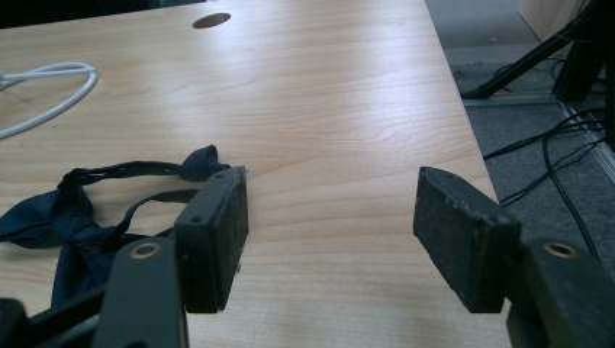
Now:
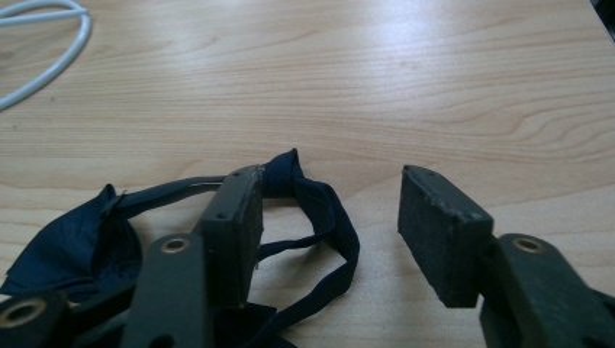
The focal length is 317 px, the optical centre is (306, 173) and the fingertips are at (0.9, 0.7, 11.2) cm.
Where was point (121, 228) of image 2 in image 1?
[79, 196]
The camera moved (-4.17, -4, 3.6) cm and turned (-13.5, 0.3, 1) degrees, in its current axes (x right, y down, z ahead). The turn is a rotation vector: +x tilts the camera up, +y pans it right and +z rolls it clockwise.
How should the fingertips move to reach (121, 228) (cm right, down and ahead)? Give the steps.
Same point in image 1: (79, 196)
Lens distortion: small
Corrected for the turn = (79, 196) rotated by (13.5, -0.3, -1) degrees = (74, 125)
Shift in y = 125 − 228 = -103 px
Pixels from centre = 125 − 173 = -48 px
Depth = (focal length × move down − pixels from centre × move ahead) / shift = (317 × (-4) − (-48) × 3.6) / (-103) = (-1268 − (-172.8)) / (-103) = -1095.2 / (-103) = 10.6 cm
Right of the camera = (x − centre x) × depth / focal length = (121 − 306) × 10.6 / 317 = -6.2 cm
Down from the camera = (y − centre y) × depth / focal length = (228 − 173) × 10.6 / 317 = 1.8 cm
From the fingertips = (right, down, depth) − fingertips = (-6.2, 1.8, 10.6) − (0.9, 0.7, 11.2) = (-7.1, 1.1, -0.6) cm
Between the fingers? no
